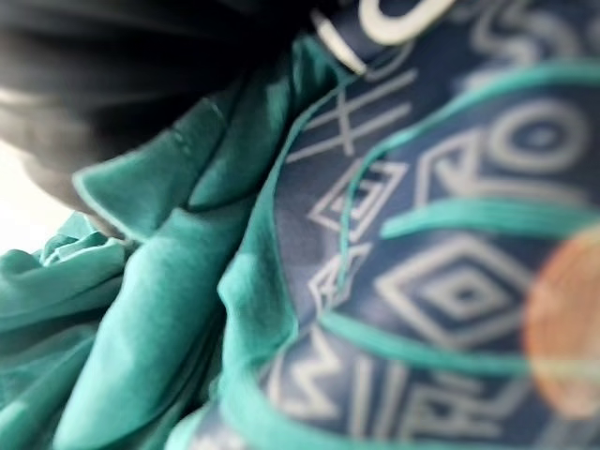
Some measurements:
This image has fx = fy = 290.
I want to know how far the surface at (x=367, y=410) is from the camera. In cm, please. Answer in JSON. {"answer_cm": 3.2}
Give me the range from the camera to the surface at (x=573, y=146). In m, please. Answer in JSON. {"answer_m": 0.030}
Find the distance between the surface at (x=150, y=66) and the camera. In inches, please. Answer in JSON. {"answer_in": 1.9}
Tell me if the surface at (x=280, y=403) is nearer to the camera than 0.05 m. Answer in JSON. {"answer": true}
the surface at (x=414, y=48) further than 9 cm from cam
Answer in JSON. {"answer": false}
